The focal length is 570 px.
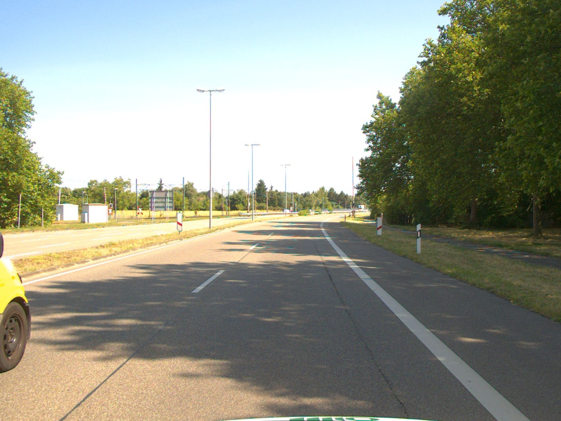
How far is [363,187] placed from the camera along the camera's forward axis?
66515 millimetres

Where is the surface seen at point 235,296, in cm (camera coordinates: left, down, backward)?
(81, 147, -1017)

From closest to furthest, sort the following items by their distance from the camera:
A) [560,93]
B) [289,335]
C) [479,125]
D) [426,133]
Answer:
[289,335] → [560,93] → [479,125] → [426,133]

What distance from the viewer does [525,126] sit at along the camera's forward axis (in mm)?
21134

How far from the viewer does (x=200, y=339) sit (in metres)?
6.84

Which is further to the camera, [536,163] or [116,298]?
[536,163]

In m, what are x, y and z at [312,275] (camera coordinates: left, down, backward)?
(-0.77, 1.50, -13.69)

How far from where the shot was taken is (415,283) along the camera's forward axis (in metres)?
12.2

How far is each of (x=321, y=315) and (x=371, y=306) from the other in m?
1.08

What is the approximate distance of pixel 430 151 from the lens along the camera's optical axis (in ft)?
125

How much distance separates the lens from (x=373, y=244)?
27039mm

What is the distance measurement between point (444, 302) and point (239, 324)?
3.76 metres

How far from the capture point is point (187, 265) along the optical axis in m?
16.0

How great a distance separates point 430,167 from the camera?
36177 millimetres

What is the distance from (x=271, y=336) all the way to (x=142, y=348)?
1.56 meters

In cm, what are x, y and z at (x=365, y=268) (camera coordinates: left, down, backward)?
(-229, 150, -1526)

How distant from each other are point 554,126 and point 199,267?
13.1 meters

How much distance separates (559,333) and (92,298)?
24.5 ft

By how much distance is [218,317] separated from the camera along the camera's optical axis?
26.9 feet

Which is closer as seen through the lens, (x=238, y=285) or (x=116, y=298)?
(x=116, y=298)

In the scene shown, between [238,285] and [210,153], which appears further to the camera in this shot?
[210,153]

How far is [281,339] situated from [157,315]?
2339 mm

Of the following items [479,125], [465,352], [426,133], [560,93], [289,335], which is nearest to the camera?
[465,352]
